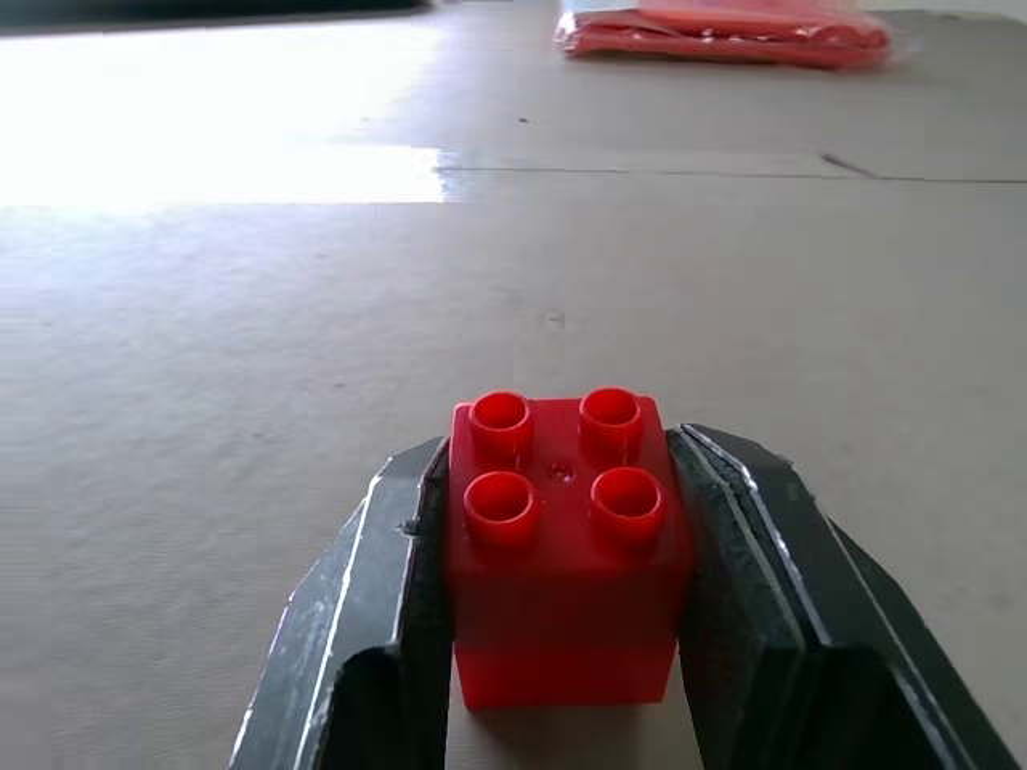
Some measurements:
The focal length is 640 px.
length (the red cube): 4.5 cm
estimated width of the red cube: 2.8 cm
range to the red cube: 7.4 cm
